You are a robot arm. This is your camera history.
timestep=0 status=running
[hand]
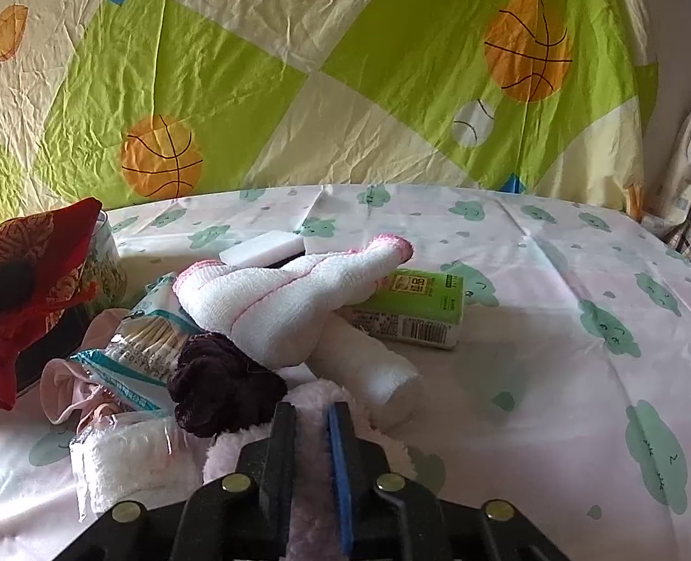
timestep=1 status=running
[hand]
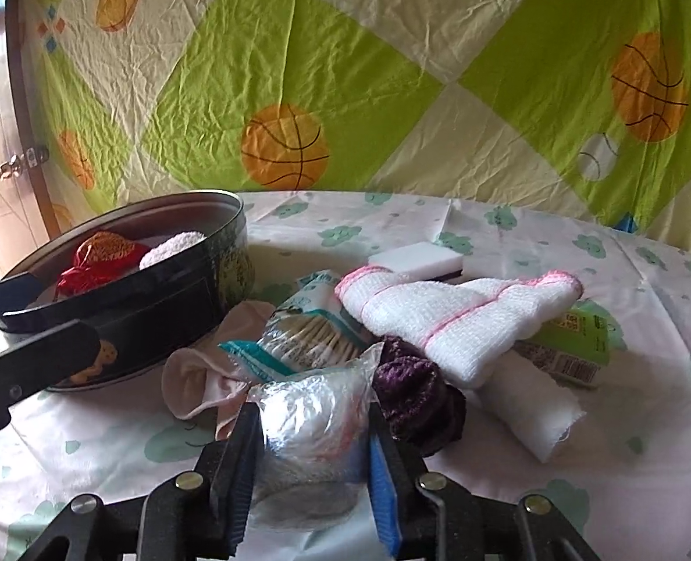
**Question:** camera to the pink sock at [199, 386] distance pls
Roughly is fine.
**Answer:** 183 millimetres

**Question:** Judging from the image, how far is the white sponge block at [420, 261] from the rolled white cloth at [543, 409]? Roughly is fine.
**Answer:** 139 millimetres

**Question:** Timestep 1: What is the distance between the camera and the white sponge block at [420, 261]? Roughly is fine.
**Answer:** 246 millimetres

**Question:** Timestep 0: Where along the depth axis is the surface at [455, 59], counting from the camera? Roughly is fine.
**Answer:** 389 millimetres

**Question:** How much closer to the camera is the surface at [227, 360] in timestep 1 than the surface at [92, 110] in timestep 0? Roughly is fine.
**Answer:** 234 millimetres

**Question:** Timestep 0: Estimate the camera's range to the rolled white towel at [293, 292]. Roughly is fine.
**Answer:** 150 millimetres

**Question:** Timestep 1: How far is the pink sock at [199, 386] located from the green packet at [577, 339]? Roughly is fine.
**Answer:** 219 millimetres

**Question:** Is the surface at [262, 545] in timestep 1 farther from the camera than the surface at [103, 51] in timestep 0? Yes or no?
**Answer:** no

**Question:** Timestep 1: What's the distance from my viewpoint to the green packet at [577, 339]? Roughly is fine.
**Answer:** 172 millimetres

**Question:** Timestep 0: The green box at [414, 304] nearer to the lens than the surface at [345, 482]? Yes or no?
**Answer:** no

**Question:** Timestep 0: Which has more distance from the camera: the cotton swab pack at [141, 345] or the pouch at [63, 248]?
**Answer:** the cotton swab pack

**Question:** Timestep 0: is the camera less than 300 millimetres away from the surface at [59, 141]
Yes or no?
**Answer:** no

